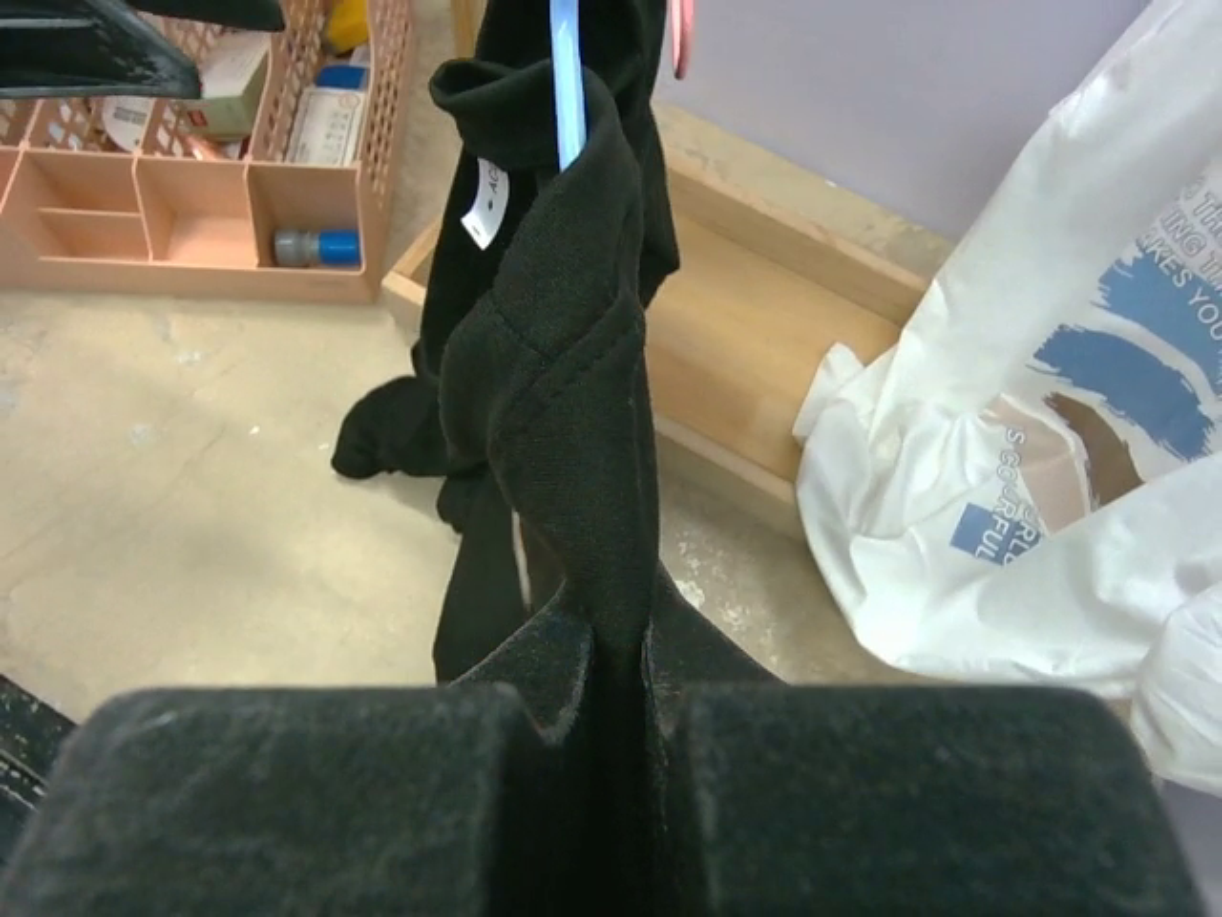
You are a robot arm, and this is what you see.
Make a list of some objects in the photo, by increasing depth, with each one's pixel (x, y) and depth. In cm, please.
1. white plastic bag: [1028, 486], 51.9 cm
2. wooden tray: [739, 335], 63.2 cm
3. small white box: [327, 123], 63.4 cm

